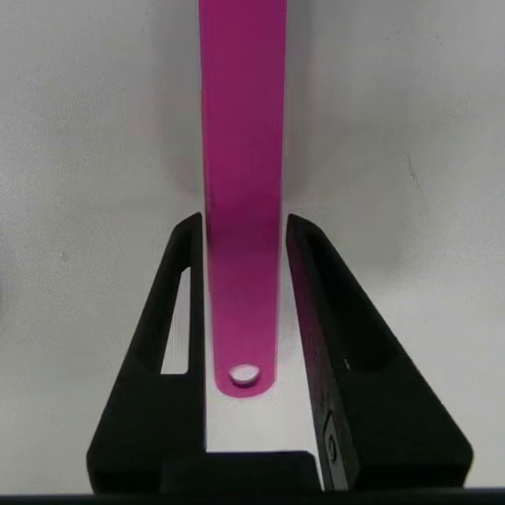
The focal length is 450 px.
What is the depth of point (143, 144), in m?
0.126
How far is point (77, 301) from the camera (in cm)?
14.7
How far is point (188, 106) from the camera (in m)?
0.121
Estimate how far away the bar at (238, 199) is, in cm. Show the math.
Physical size ≈ 1.9 cm
Edges: (205, 199), (281, 199)
Size in pixels = 281 - 205 = 76 px
Depth = focal length × physical size / size in pixels = 450 × 1.9 / 76 = 11.2 cm
